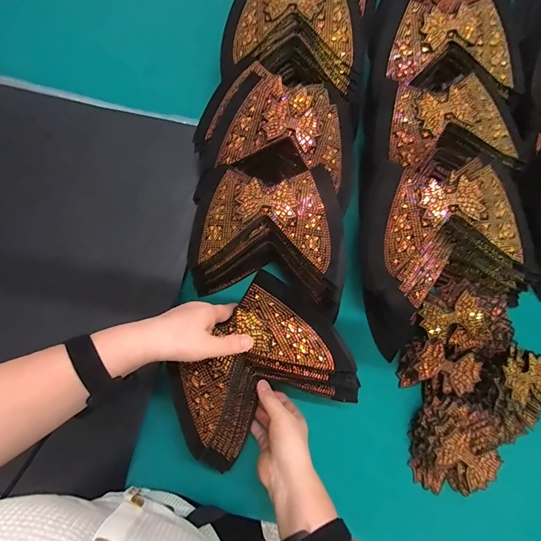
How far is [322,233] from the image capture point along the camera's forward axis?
0.445 m

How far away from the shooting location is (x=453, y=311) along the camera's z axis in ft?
1.514

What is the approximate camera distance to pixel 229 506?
0.444 m

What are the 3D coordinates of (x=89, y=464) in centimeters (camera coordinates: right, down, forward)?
(-25.1, 26.8, 46.9)

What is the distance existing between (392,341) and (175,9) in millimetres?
742

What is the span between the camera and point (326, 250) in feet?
1.460

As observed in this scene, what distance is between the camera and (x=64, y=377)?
294 millimetres

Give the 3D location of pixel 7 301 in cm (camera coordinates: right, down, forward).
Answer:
(-49.2, 5.8, 63.5)

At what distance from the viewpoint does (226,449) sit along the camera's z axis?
0.425 metres

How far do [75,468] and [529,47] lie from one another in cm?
88.7

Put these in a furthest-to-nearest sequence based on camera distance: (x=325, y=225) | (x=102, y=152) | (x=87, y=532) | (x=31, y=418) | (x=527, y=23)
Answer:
(x=102, y=152) → (x=527, y=23) → (x=325, y=225) → (x=31, y=418) → (x=87, y=532)

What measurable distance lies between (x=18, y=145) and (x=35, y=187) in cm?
7.5

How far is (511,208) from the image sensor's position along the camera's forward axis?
439 mm

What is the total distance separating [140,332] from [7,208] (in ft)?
1.568

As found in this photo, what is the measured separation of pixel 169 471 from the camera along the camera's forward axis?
1.536 feet

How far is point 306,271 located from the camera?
1.554 ft

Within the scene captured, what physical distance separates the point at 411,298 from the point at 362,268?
87 millimetres

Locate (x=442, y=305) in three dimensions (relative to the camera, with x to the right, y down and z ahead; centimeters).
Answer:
(23.9, 4.9, 47.2)

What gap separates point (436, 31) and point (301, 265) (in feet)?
1.257

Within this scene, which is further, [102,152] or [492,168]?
[102,152]

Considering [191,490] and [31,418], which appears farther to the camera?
[191,490]

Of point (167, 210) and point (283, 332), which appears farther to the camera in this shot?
point (167, 210)

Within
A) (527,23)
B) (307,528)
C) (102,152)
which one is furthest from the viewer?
(102,152)
